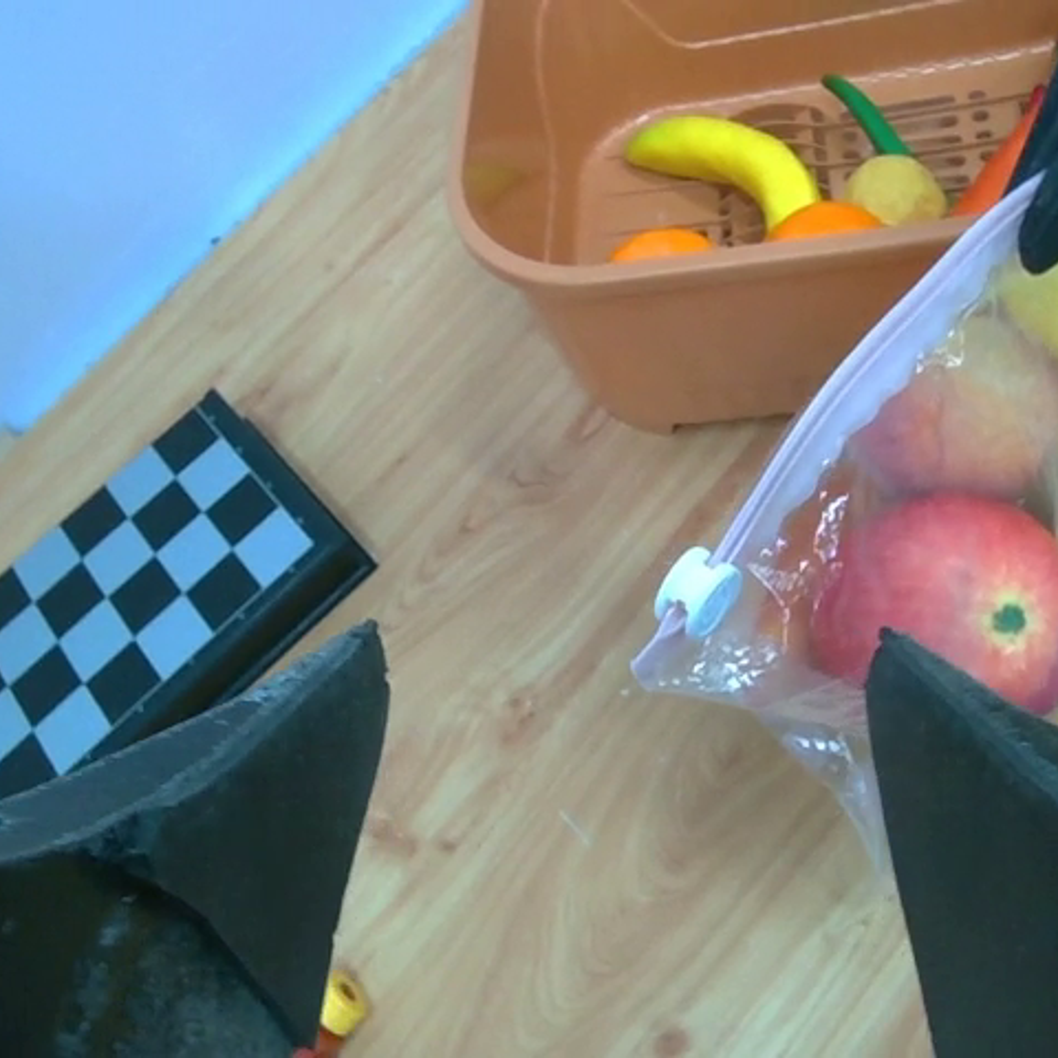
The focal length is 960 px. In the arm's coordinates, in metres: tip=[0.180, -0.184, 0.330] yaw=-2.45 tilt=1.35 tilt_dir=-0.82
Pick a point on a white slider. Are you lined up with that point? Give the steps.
White slider: pixel (697, 591)
Where the gripper would land if it went straight down: (804, 882)
Gap right in the picture ≈ 0.007 m, after correcting for the viewing angle (in raw pixels, the point is left of the landing spot)
Gap up in the picture ≈ 0.019 m
Picture right, in the arm's axes = (cos(yaw), sin(yaw)) = (cos(-2.45), sin(-2.45)) = (-0.770, -0.638)
Picture up, in the arm's axes = (-sin(yaw), cos(yaw)) = (0.638, -0.770)
Move = gap right * picture right + gap up * picture up = 0.007 * (-0.770, -0.638) + 0.019 * (0.638, -0.770) = (0.007, -0.019) m
Goal = tip + move = (0.180, -0.184) + (0.007, -0.019) = (0.187, -0.203) m
Distance to move = sqrt(0.007^2 + (-0.019)^2) = 0.02025 m
Lined up (within 0.02 m)? 0.02025 >= 0.02, so no
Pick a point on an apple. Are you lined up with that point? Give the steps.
Apple: pixel (964, 596)
Where the gripper would land if it went straight down: (804, 882)
Gap right in the picture ≈ 0.063 m
Gap up in the picture ≈ 0.048 m
Picture right, in the arm's axes = (cos(yaw), sin(yaw)) = (cos(-2.45), sin(-2.45)) = (-0.770, -0.638)
Picture up, in the arm's axes = (-sin(yaw), cos(yaw)) = (0.638, -0.770)
Move = gap right * picture right + gap up * picture up = 0.063 * (-0.770, -0.638) + 0.048 * (0.638, -0.770) = (-0.018, -0.077) m
Goal = tip + move = (0.180, -0.184) + (-0.018, -0.077) = (0.162, -0.261) m
Distance to move = sqrt((-0.018)^2 + (-0.077)^2) = 0.079 m
Lined up (within 0.02 m)? 0.079 >= 0.02, so no
